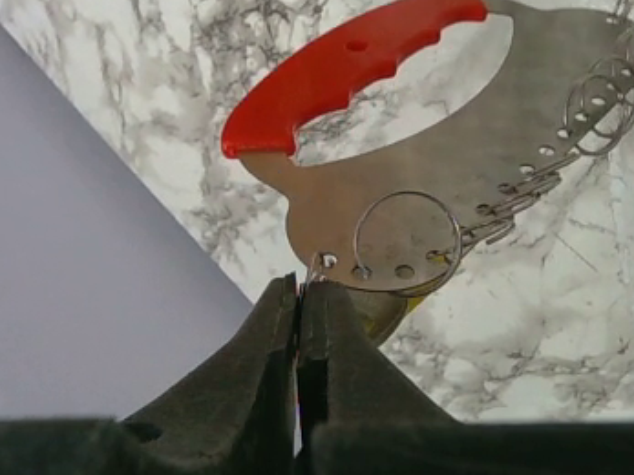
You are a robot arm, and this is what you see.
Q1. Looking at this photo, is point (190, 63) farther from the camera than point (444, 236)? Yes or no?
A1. yes

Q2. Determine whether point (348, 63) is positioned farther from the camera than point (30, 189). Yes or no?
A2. no

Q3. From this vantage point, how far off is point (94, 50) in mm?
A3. 670 millimetres

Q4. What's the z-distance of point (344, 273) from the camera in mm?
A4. 164 millimetres

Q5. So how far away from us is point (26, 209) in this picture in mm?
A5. 766 millimetres

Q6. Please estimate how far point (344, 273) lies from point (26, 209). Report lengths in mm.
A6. 679 millimetres

